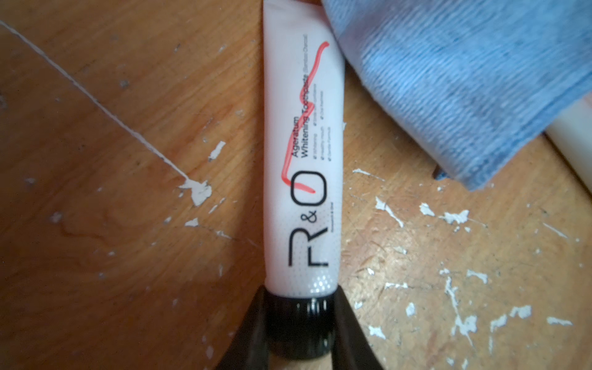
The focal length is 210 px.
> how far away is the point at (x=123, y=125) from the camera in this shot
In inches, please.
I'd estimate 3.8 inches.
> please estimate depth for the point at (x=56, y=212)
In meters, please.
Estimated at 0.087 meters.
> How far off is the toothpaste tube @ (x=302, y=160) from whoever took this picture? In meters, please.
Around 0.088 meters.
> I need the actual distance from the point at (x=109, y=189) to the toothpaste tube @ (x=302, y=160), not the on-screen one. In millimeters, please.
Roughly 87 millimeters.
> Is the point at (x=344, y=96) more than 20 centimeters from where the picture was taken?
no
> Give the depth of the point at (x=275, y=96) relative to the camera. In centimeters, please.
About 9.5 centimeters from the camera.
